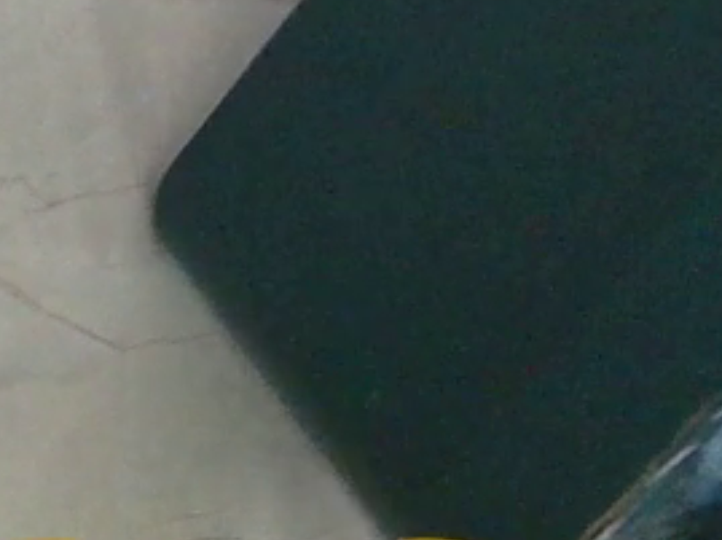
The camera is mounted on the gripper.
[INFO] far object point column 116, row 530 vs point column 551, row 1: point column 116, row 530
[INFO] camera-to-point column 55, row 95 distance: 130 millimeters
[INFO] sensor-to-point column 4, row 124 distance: 125 millimeters
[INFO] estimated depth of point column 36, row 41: 127 millimeters
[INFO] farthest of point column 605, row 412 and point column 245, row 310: point column 245, row 310
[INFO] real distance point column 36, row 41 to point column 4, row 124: 11 millimeters
